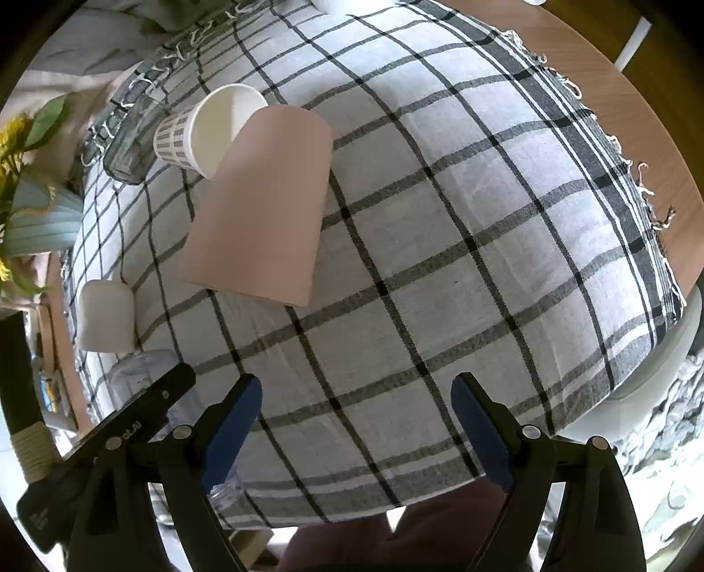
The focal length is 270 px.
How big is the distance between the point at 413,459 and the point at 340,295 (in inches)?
4.54

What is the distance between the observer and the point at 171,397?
0.437 ft

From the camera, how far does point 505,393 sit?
5.54 inches

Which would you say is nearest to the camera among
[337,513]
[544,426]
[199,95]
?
[544,426]

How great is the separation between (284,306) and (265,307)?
1.4 cm

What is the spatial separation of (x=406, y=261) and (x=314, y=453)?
5.54 inches

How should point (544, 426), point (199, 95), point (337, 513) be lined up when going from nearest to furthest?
point (544, 426) < point (337, 513) < point (199, 95)

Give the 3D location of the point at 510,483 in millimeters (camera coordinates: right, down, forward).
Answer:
(43, 50, 54)

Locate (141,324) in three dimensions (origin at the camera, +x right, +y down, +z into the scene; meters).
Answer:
(-0.208, 0.021, 0.204)

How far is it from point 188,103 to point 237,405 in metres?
0.33

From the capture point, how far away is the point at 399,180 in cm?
15.7

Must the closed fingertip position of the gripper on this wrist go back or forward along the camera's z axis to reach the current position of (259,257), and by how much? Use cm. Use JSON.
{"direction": "back", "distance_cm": 2.2}

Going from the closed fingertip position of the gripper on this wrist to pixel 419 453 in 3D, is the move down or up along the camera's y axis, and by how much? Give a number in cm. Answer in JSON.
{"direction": "down", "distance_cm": 6.0}

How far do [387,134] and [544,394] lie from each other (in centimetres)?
20.0

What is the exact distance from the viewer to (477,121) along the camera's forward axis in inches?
5.75

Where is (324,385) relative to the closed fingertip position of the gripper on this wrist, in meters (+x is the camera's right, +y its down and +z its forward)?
(-0.021, 0.015, 0.035)

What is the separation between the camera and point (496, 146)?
0.14 metres

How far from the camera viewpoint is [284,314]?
6.72 inches

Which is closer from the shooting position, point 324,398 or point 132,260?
point 324,398

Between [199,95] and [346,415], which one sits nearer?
[346,415]

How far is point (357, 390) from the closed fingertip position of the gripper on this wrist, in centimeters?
3.5

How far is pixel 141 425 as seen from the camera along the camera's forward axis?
93mm

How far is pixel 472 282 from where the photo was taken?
0.15 meters

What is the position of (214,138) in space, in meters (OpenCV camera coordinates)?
(-0.090, -0.104, 0.132)

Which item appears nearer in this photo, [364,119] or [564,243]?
[564,243]

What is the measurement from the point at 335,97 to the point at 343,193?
3.62 inches

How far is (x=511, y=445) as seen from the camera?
0.205 feet
